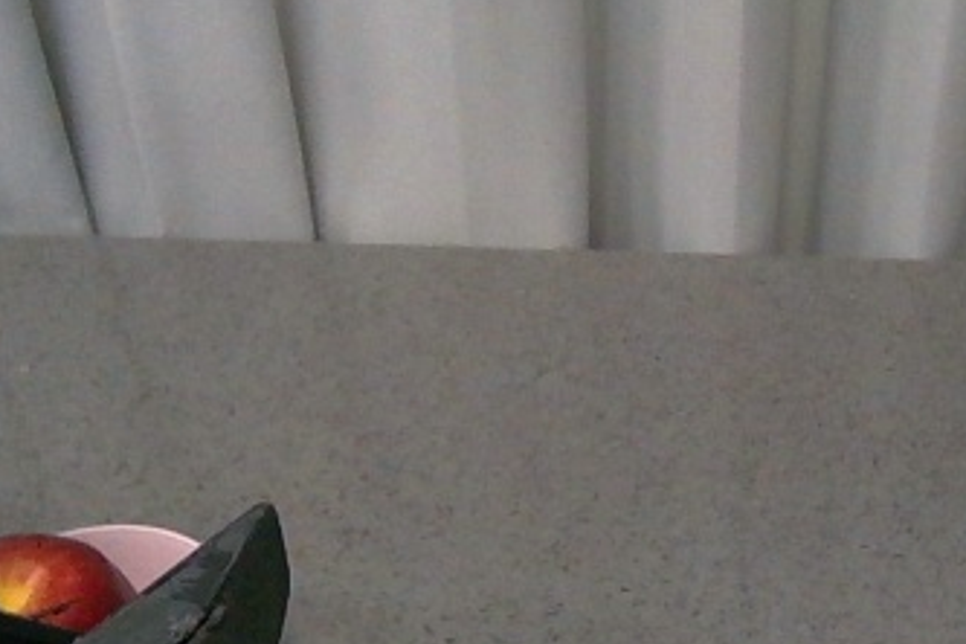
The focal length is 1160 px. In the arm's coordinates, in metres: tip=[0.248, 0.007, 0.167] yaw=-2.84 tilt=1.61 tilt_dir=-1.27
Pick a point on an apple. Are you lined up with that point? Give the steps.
Apple: at (44, 578)
Where the gripper would land if lowered straight down: below the image
Gap right in the image ≈ -0.203 m
Gap up in the image ≈ 0.202 m
Image right, in the arm's axes = (cos(yaw), sin(yaw)) = (cos(-2.84), sin(-2.84)) = (-0.955, -0.297)
Image up, in the arm's axes = (-sin(yaw), cos(yaw)) = (0.297, -0.955)
Move = gap right × image right + gap up × image up = -0.203 × (-0.955, -0.297) + 0.202 × (0.297, -0.955) = (0.254, -0.133) m
Goal = tip + move = (0.248, 0.007) + (0.254, -0.133) = (0.502, -0.126) m
Length of the move = √(0.254² + (-0.133)²) = 0.287 m
Lined up (within 0.02 m)? 0.287 ≥ 0.02, so no
